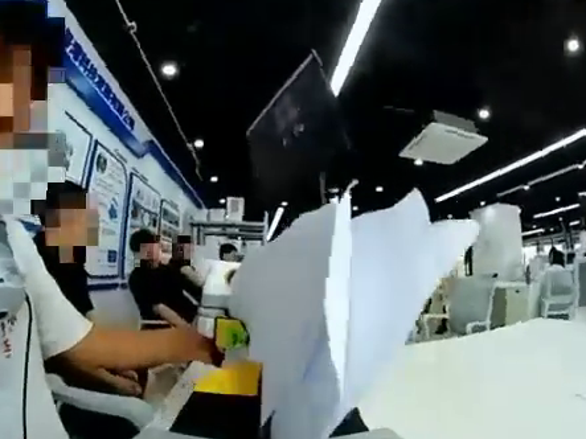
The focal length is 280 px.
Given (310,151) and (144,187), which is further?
(144,187)

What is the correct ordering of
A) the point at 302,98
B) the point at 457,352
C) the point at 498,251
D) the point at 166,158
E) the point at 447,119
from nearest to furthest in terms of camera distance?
the point at 457,352 → the point at 302,98 → the point at 447,119 → the point at 166,158 → the point at 498,251

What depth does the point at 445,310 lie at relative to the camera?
2.234 m

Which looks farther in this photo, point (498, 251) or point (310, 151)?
point (498, 251)

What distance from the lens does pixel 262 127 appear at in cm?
111.7

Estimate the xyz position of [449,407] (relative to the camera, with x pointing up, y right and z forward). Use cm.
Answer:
(-24.7, 22.1, 27.0)

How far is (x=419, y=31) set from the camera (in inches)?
72.88

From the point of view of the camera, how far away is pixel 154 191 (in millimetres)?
3168

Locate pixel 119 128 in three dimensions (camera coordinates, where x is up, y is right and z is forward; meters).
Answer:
(0.864, -1.549, 2.092)

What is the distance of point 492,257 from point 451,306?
453.9 cm

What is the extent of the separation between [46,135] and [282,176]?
1.420m

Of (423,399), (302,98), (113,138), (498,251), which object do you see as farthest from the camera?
(498,251)

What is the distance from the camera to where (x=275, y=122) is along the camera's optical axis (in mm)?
1022

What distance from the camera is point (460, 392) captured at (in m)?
0.312

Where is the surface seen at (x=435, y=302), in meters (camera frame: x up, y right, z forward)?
(-0.750, 1.370, 2.313)

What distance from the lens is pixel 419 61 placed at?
2.235m

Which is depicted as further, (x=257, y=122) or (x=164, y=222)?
(x=164, y=222)

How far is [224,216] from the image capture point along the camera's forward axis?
500.5 centimetres

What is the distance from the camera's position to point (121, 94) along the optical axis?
205.0cm

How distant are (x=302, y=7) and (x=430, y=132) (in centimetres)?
195.6

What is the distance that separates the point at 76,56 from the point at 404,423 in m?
2.364

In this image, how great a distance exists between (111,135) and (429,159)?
12.440 ft

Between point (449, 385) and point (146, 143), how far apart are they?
334.4 centimetres
